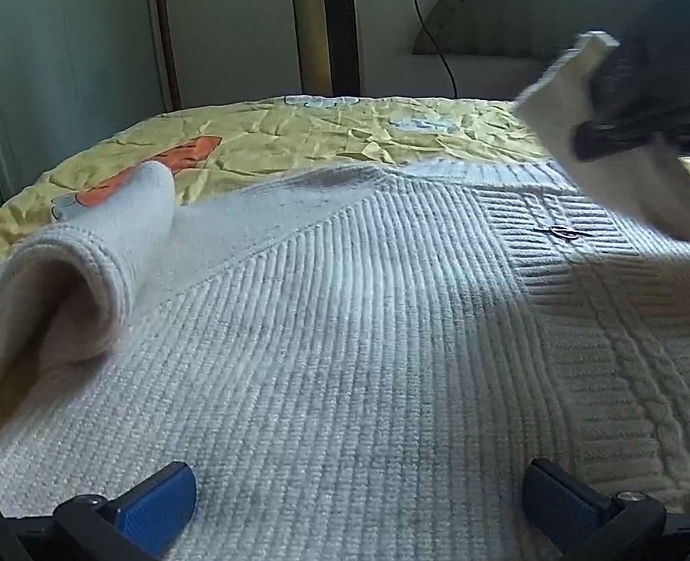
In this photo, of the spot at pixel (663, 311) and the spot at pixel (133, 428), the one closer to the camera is the spot at pixel (133, 428).
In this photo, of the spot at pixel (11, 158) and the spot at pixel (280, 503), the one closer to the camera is the spot at pixel (280, 503).
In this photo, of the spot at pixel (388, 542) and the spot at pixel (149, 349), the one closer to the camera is the spot at pixel (388, 542).
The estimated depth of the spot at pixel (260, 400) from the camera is 17.3 centimeters.
